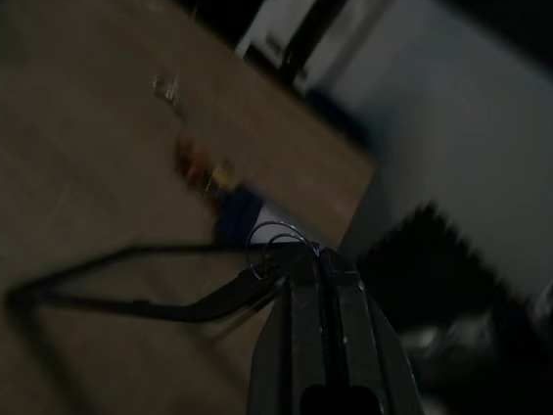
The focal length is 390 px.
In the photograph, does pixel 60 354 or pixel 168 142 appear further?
pixel 168 142

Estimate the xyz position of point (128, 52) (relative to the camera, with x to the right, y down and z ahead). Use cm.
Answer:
(-14.4, -15.1, 38.8)

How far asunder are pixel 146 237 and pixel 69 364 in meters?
0.086

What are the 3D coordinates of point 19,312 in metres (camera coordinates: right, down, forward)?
(-0.098, 0.040, 0.151)

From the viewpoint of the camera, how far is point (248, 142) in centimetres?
39.7

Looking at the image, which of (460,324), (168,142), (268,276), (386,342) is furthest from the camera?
(460,324)

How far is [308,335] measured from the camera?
0.239 feet

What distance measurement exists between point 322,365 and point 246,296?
50mm

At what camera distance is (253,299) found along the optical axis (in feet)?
0.371

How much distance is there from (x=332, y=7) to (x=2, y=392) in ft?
3.319

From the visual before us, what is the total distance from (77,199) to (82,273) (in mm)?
53

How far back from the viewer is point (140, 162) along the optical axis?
27.0cm

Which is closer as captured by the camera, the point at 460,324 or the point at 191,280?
the point at 191,280

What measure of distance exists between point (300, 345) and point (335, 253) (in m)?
0.037

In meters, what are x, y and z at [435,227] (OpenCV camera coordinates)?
(0.392, 0.050, 0.956)

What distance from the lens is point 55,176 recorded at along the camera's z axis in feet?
0.713

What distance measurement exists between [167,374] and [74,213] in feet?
0.321

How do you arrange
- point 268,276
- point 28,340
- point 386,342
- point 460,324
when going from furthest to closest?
point 460,324
point 28,340
point 268,276
point 386,342

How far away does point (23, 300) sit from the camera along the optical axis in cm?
15.5

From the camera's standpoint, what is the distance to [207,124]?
0.372 m

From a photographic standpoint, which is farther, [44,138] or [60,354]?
[44,138]

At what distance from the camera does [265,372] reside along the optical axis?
0.068 metres

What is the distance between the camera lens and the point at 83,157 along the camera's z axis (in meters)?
0.242
